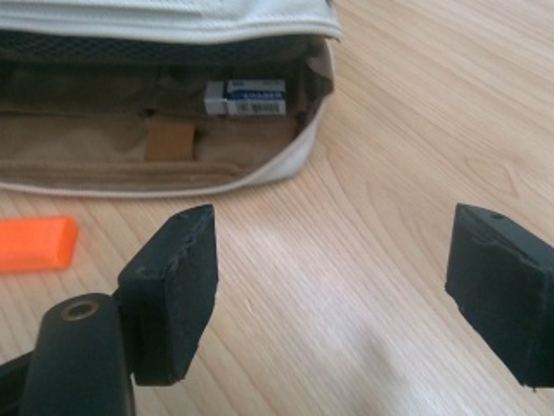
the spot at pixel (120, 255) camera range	178 millimeters
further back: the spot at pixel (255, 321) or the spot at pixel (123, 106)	The spot at pixel (123, 106)
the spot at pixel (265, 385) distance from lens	145 millimeters
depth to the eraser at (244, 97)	201 millimeters
